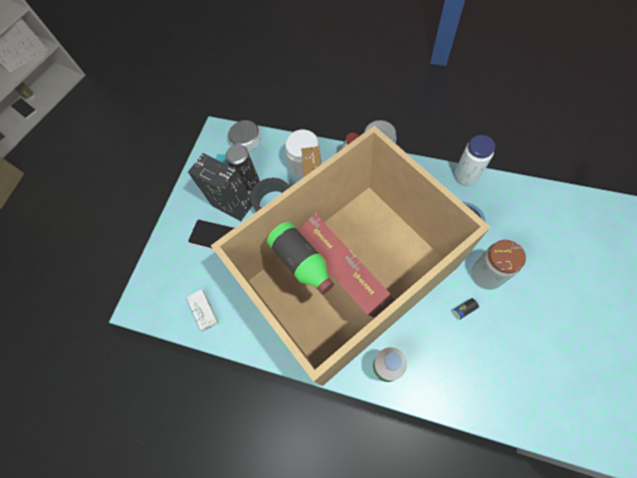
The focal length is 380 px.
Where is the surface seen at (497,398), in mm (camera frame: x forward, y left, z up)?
(761, -356, -318)

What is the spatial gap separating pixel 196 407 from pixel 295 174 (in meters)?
0.93

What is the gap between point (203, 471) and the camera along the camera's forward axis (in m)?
1.28

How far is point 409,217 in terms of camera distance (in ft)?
2.90

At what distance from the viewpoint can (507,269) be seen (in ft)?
2.40

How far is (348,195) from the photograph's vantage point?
0.92m

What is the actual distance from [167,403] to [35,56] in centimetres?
174.8

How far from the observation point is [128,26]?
2.18 metres

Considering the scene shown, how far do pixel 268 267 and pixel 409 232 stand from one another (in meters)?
0.35

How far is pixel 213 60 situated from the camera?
202.7cm

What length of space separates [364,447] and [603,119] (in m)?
1.71

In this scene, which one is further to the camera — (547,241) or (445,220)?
(547,241)

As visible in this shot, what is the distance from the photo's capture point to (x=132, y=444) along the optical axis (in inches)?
52.40

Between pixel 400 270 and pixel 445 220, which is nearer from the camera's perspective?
pixel 445 220

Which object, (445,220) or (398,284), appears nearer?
(445,220)

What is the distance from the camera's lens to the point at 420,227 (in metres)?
0.87

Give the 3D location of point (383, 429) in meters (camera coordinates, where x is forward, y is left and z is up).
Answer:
(1.289, -0.220, -0.644)
